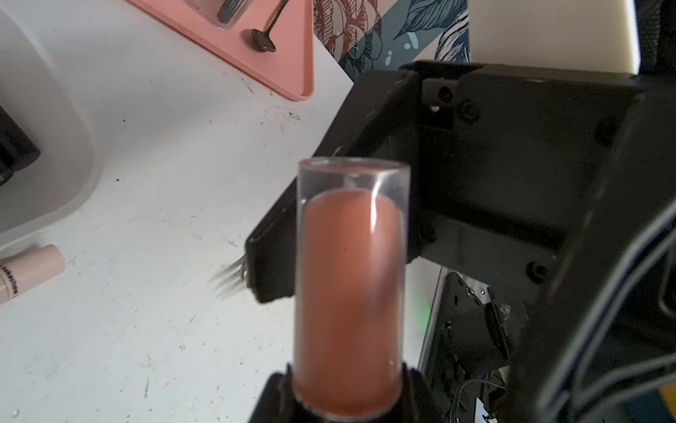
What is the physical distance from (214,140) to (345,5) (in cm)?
39.5

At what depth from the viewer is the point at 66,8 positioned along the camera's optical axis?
353 millimetres

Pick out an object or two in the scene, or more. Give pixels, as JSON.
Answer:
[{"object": "lipstick", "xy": [349, 289]}]

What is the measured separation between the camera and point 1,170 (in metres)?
0.257

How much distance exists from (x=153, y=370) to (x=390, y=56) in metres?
0.570

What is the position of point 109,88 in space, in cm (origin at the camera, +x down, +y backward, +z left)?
(-10.0, -35.1, 19.6)

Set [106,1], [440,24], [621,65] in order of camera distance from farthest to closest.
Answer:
1. [440,24]
2. [106,1]
3. [621,65]

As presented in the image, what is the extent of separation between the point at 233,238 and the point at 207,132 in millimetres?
106

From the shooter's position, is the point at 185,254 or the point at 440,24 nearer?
the point at 185,254

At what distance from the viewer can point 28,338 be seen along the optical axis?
9.92 inches

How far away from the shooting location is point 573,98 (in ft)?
0.325

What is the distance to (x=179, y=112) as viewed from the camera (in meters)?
0.391

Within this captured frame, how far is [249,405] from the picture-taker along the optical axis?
0.325 m

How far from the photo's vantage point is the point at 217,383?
0.316 meters

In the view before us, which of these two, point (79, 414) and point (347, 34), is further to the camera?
point (347, 34)

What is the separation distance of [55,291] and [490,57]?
0.923 ft

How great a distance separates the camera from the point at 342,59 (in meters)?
0.723

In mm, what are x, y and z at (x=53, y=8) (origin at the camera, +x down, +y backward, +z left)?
(-164, -344, 245)
